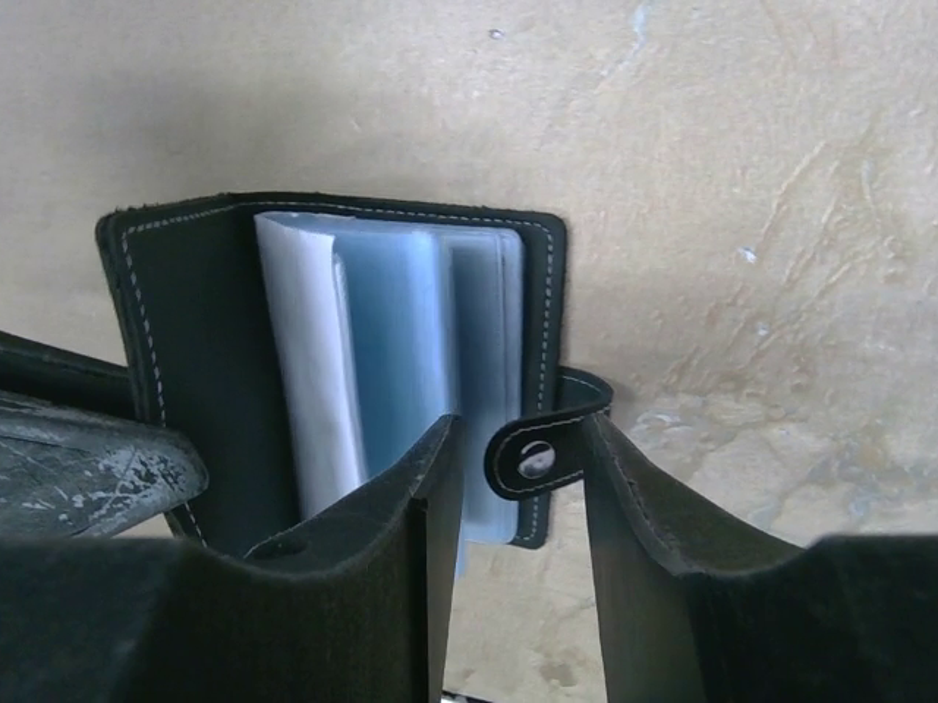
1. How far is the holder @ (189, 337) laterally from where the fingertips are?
Left 7.3 centimeters.
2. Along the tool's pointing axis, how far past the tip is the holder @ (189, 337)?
0.9 centimeters.
